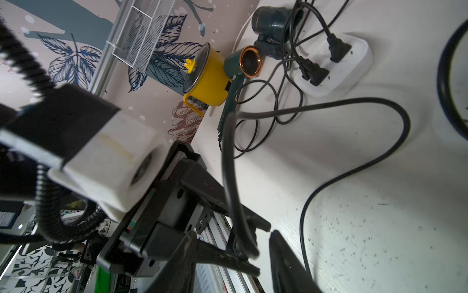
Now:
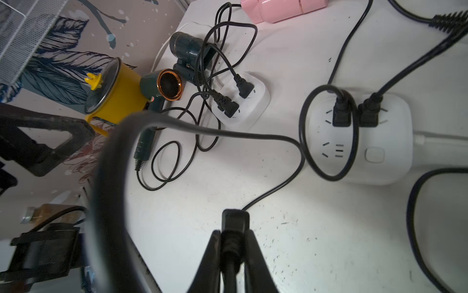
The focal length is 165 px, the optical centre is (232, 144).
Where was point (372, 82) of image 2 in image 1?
out of view
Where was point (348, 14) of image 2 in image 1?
out of view
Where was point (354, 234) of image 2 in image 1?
out of view
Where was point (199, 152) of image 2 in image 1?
[278, 125]
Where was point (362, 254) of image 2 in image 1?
out of view
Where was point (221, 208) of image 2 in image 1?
[299, 180]
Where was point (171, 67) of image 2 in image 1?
[252, 44]
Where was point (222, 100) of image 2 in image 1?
[311, 66]
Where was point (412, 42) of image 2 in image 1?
out of view
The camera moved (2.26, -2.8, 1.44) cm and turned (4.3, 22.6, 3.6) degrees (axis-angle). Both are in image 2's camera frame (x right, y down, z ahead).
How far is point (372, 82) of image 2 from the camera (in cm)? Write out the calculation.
In image 1: out of view, so can't triangulate
Depth ≈ 22.5 cm
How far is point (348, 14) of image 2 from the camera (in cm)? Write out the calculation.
In image 1: out of view, so can't triangulate
Depth ≈ 27.6 cm
